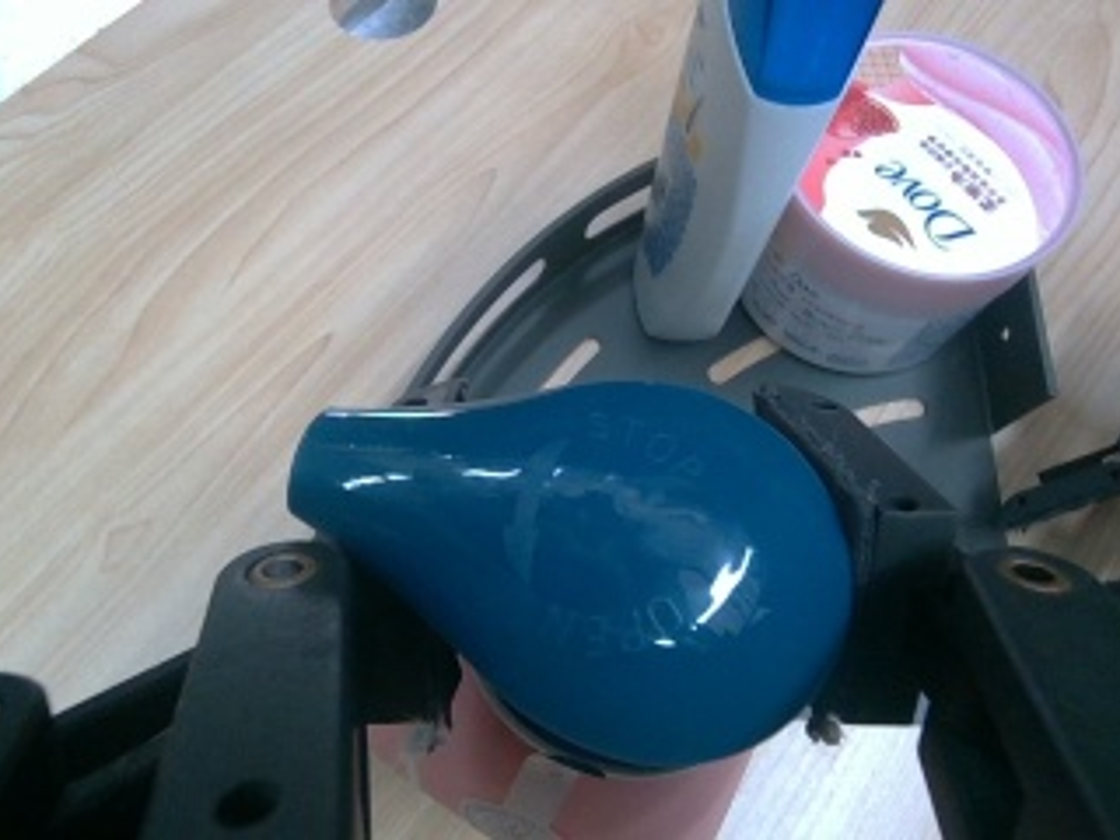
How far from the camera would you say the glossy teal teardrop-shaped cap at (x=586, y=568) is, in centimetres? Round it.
7 centimetres
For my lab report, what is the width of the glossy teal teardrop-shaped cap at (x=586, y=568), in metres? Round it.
0.05 metres
